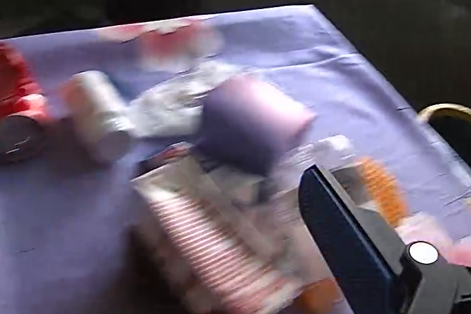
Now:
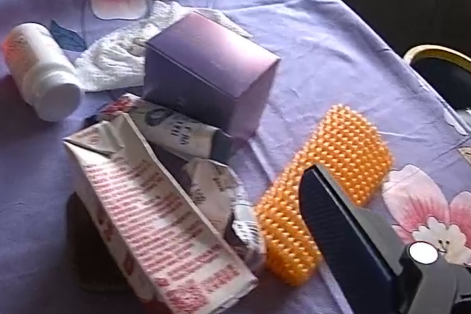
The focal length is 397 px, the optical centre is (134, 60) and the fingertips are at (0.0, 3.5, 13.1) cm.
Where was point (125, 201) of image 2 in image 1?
[189, 230]
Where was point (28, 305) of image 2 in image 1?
out of view
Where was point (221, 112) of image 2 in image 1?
[260, 162]
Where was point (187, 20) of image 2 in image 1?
[234, 79]
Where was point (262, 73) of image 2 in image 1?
[299, 129]
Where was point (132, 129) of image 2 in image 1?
[193, 172]
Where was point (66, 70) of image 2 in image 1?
[123, 117]
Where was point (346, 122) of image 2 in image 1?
[365, 174]
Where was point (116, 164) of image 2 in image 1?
[181, 199]
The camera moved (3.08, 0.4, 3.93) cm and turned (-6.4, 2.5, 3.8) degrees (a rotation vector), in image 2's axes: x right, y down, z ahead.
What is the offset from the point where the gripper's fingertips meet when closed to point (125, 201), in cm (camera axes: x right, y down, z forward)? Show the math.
In image 1: (189, 230)
Lens distortion: too large to triangulate
Depth: about 17.3 cm
Right of the camera: about -0.4 cm
Down from the camera: about 6.4 cm
Offset = (right, down, depth) - fingertips = (-0.4, 6.4, 17.3) - (0.0, 3.5, 13.1) = (-0.4, 2.9, 4.2) cm
Between the fingers? no
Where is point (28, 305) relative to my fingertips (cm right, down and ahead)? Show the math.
In image 1: out of view, so can't triangulate
Depth: about 19.6 cm
Right of the camera: about -6.3 cm
Down from the camera: about 14.4 cm
Offset = (right, down, depth) - fingertips = (-6.3, 14.4, 19.6) - (0.0, 3.5, 13.1) = (-6.3, 10.9, 6.5) cm
Between the fingers? no
